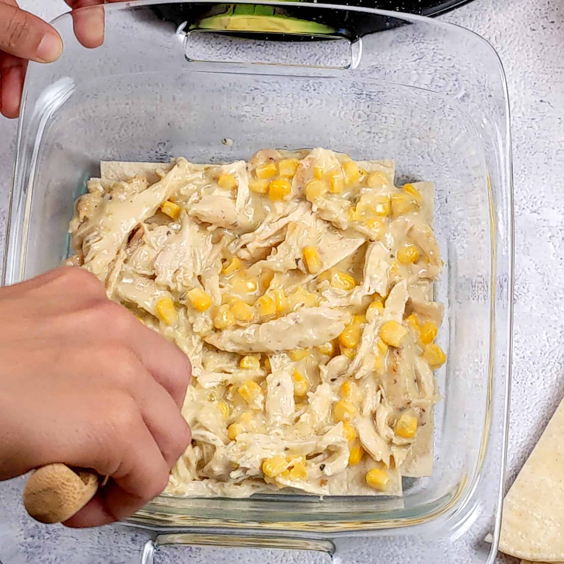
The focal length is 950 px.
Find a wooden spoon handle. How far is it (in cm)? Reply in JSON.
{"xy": [59, 492], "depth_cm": 35.6}
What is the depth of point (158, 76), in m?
0.51
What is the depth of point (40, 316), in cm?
37.2
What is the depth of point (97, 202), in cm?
50.7
